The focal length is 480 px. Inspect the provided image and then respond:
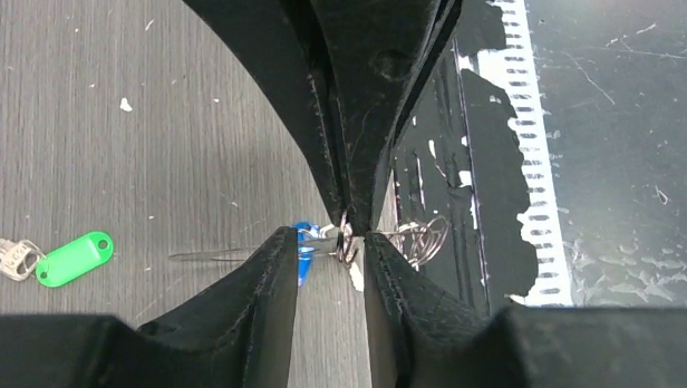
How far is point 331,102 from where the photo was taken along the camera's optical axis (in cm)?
11.0

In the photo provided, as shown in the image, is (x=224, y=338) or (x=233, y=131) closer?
(x=224, y=338)

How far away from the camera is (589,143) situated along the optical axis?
15.36 inches

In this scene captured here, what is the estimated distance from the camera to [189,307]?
0.088 meters

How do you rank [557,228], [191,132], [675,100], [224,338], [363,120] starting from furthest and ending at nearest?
1. [675,100]
2. [557,228]
3. [191,132]
4. [363,120]
5. [224,338]

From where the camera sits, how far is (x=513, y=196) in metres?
0.369

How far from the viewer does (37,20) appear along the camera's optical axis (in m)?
0.337

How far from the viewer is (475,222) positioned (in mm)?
363

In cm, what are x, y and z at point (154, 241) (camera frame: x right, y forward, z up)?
(-12.7, 32.3, -3.2)

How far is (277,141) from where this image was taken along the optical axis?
13.78 inches

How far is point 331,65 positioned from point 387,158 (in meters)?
0.042

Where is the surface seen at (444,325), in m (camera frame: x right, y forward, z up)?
(0.016, 0.077, -0.021)

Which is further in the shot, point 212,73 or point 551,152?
point 551,152

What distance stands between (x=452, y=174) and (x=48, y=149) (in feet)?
0.942

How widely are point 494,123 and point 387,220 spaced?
11.7 cm

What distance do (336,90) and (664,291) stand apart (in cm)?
38.0

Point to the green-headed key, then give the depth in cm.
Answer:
(71, 259), 30.8 cm

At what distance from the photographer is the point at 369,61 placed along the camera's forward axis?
0.303ft
